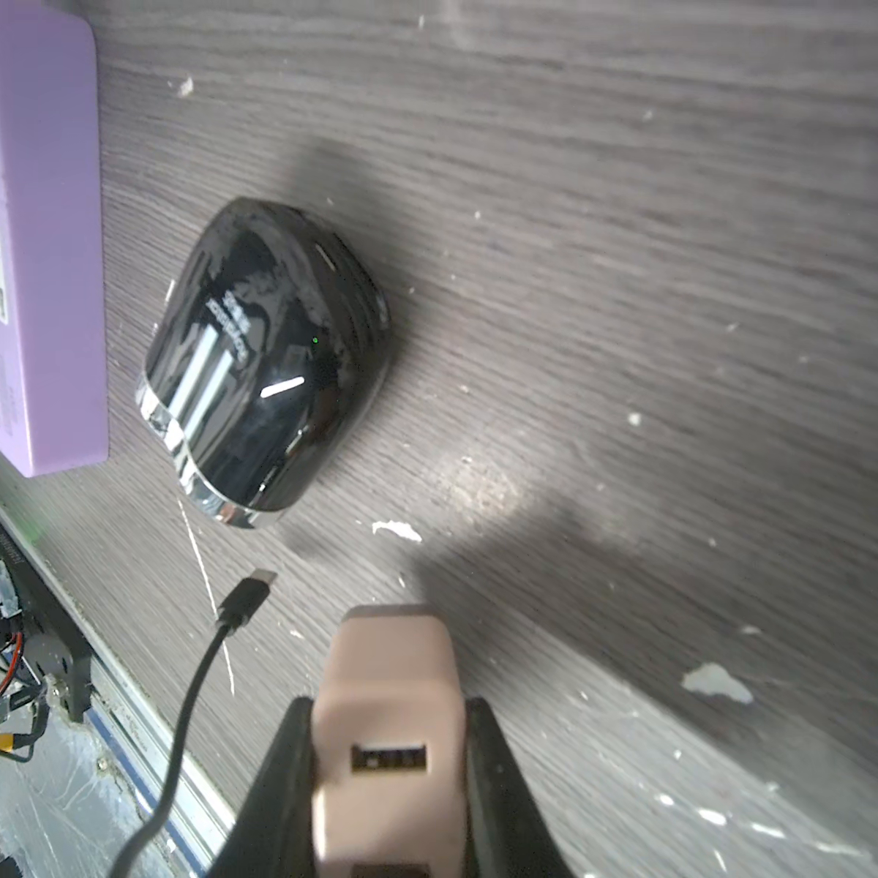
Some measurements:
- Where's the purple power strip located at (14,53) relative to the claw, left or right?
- Left
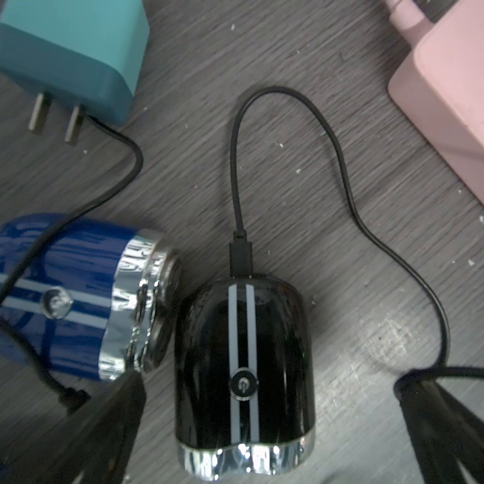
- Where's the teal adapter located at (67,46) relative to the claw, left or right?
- Left
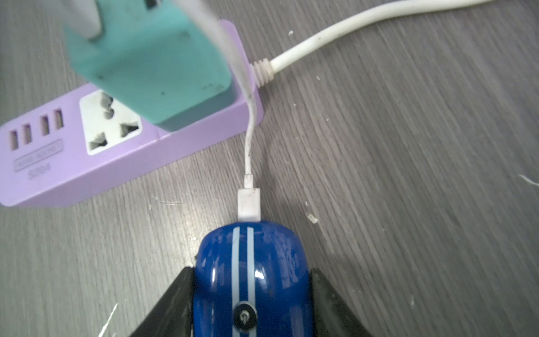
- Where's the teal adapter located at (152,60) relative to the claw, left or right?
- Left
